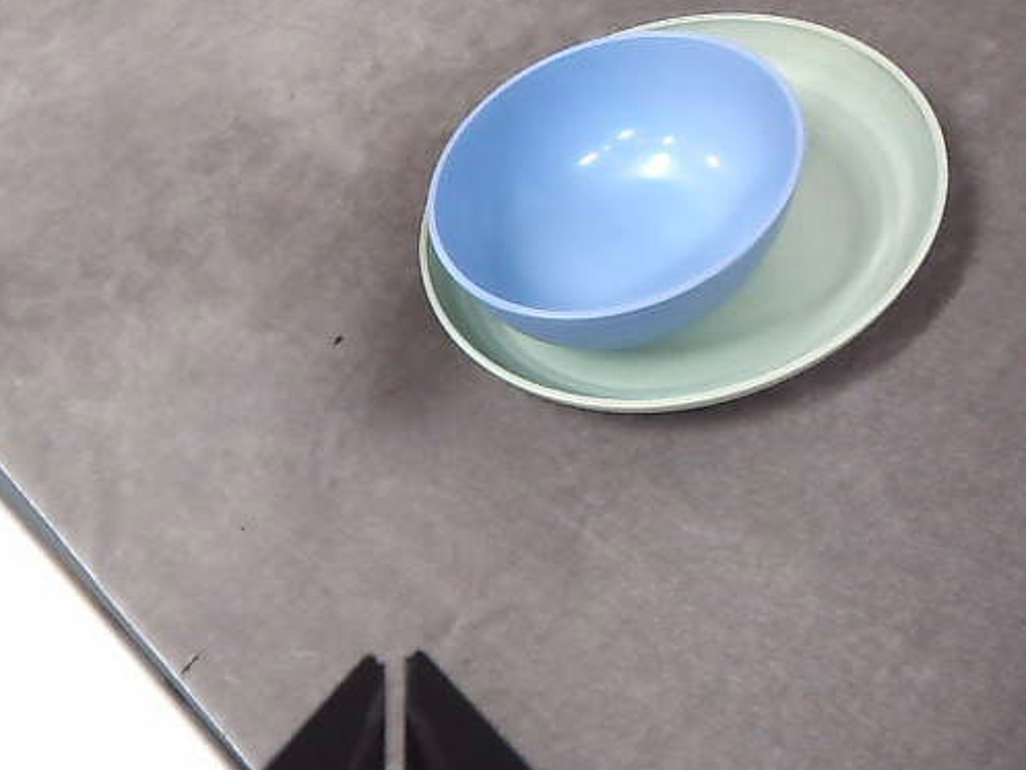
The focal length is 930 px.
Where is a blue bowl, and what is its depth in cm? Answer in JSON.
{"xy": [610, 195], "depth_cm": 39.9}
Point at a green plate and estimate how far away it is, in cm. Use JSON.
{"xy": [857, 232], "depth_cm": 35.3}
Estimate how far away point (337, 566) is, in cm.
36.9
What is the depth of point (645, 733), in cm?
30.1
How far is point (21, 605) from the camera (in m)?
0.414
